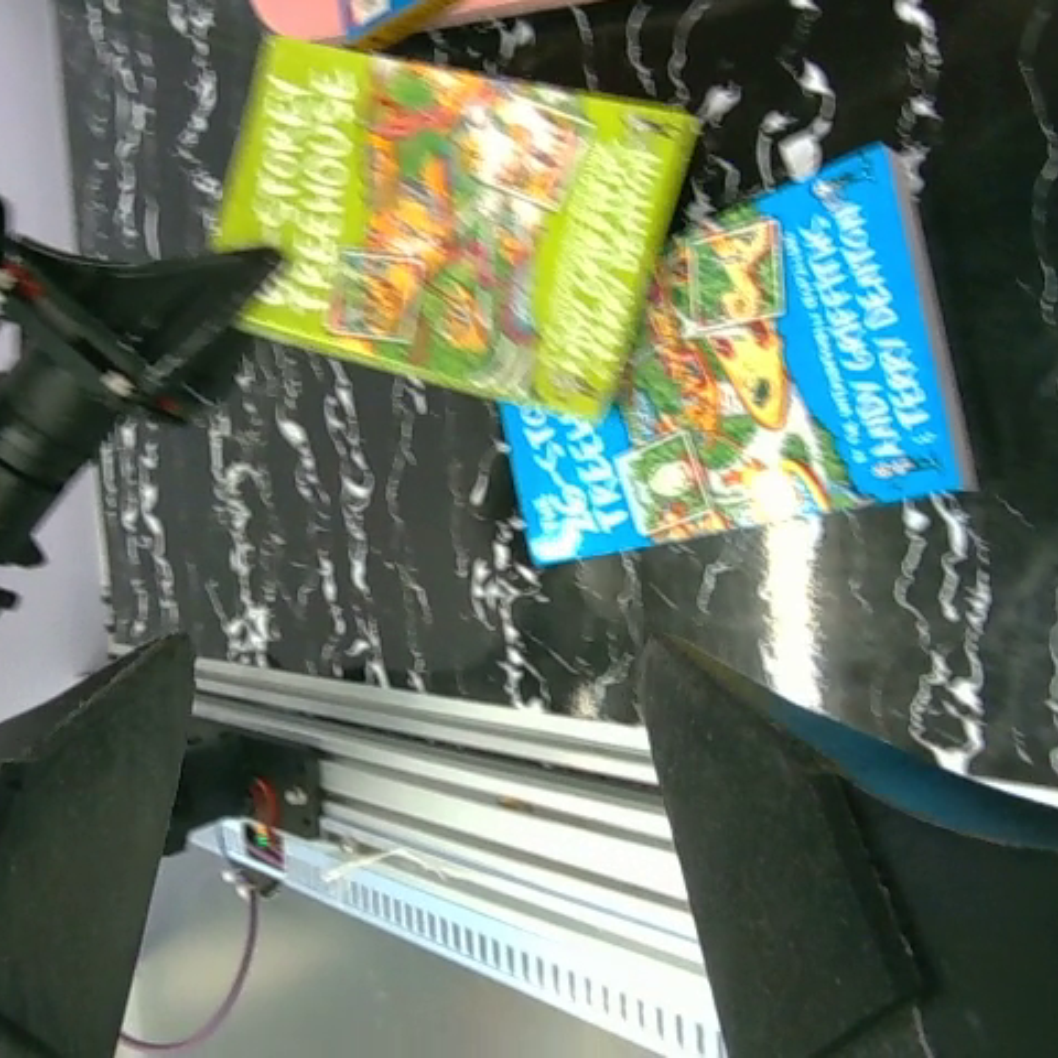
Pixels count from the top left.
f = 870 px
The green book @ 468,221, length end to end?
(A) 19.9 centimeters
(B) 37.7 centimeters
(A) 19.9 centimeters
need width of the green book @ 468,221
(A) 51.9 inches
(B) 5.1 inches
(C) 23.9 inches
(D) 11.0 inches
(B) 5.1 inches
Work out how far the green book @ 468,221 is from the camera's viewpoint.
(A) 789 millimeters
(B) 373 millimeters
(B) 373 millimeters
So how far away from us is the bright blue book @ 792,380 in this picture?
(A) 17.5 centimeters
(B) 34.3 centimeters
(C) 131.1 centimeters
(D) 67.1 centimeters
(B) 34.3 centimeters
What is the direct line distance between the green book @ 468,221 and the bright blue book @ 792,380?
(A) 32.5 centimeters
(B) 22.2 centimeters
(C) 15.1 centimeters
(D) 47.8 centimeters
(C) 15.1 centimeters
